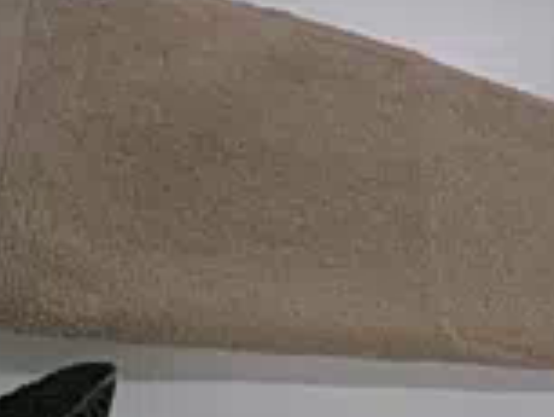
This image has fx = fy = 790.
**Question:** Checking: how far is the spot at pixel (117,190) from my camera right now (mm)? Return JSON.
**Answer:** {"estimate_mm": 318}

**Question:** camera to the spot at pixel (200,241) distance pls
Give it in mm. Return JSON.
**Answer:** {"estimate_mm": 325}

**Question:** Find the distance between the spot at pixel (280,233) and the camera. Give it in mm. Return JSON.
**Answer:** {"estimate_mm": 343}

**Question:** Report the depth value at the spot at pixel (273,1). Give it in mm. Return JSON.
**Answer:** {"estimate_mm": 394}

